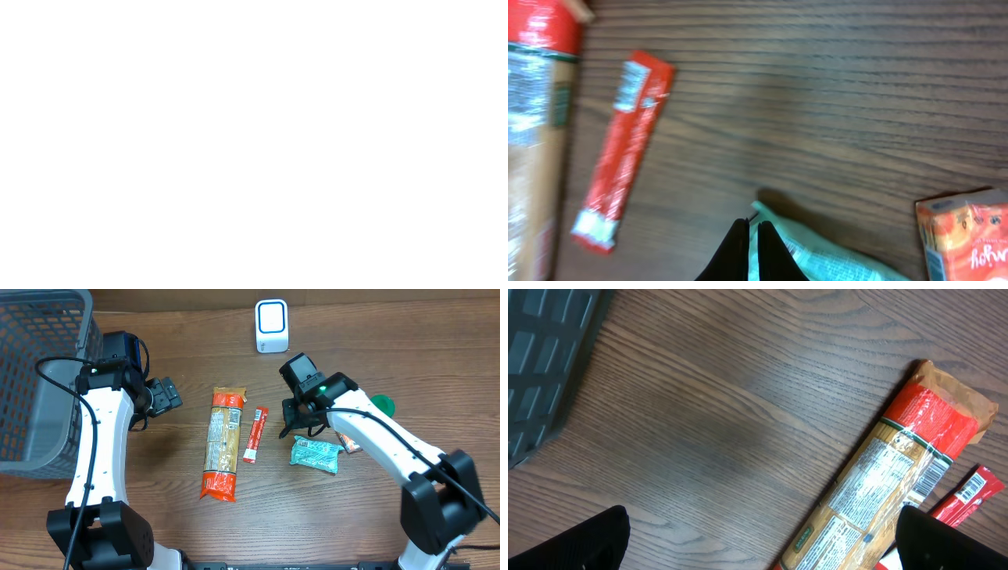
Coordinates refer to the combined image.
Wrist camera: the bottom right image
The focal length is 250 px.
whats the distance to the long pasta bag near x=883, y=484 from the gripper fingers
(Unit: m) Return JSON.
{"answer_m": 0.182}
